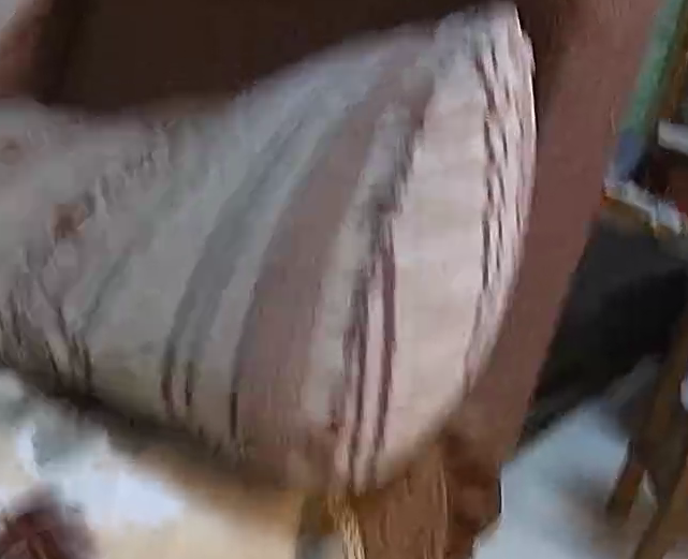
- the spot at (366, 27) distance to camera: 53.0 centimetres
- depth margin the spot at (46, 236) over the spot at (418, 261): 14.1 centimetres
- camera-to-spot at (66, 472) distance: 29.5 centimetres
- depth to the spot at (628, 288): 142.3 centimetres
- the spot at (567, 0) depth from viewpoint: 42.1 centimetres
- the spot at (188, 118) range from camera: 62.7 centimetres
